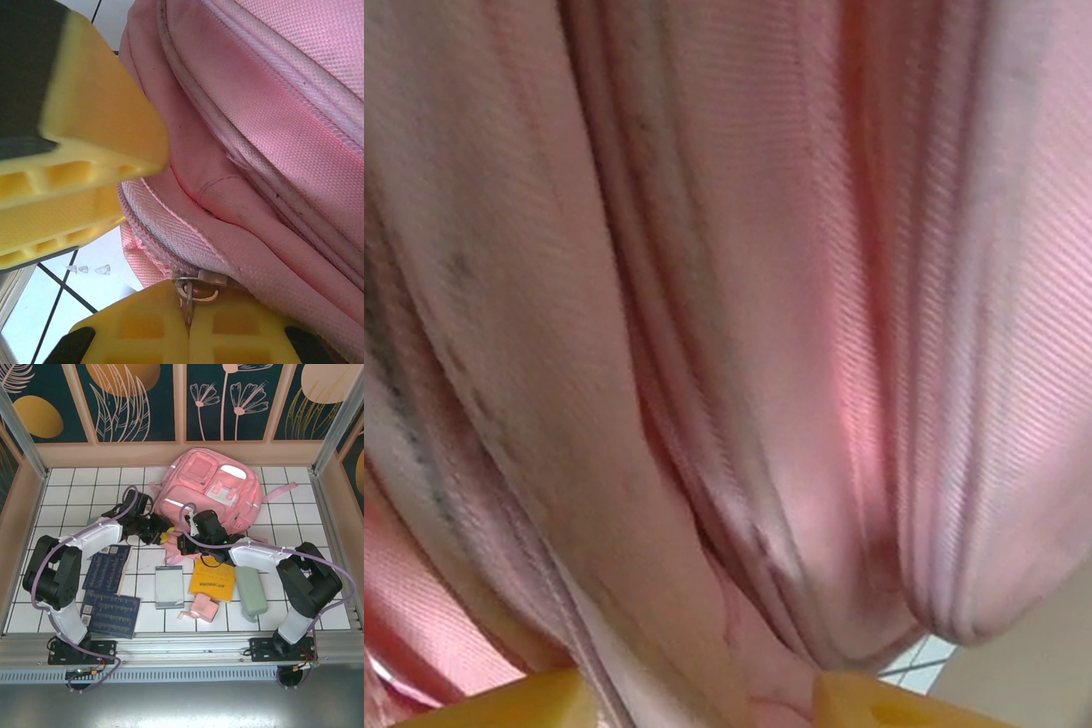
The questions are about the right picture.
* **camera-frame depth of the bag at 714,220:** 7.7 centimeters
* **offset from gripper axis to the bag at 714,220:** right: 0.1 centimeters; up: 5.4 centimeters
